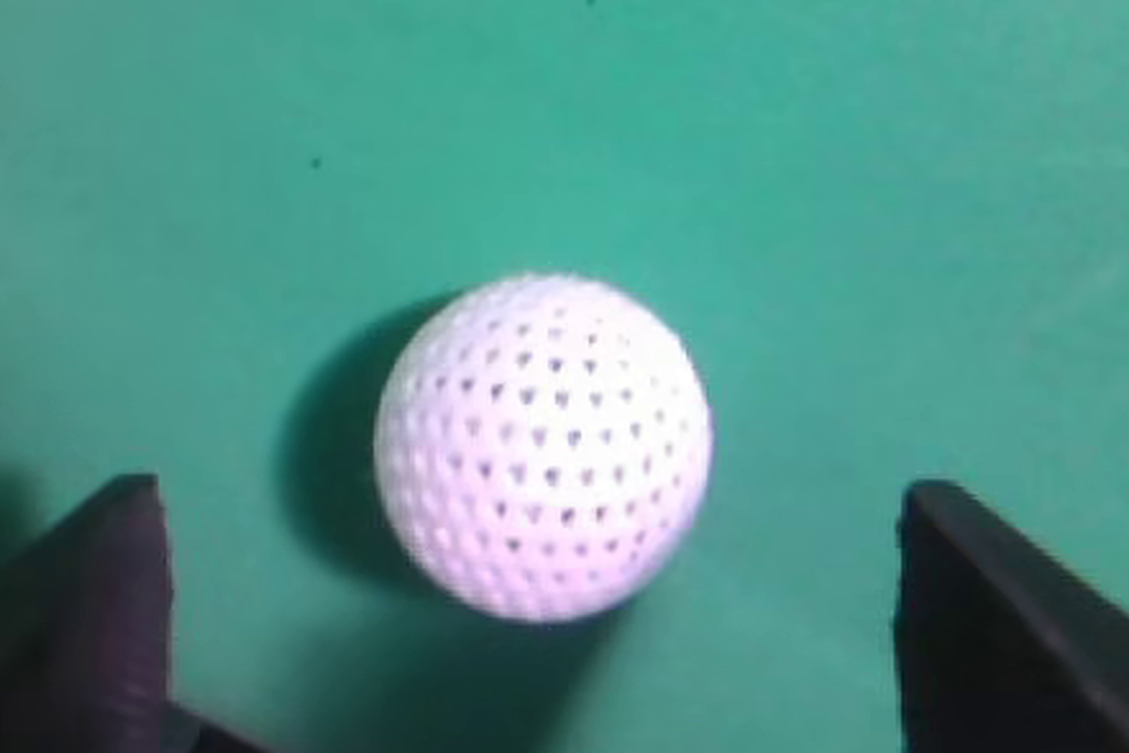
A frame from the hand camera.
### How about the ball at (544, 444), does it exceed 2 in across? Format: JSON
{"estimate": false}

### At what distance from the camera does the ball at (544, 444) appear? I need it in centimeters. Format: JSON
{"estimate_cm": 13.5}

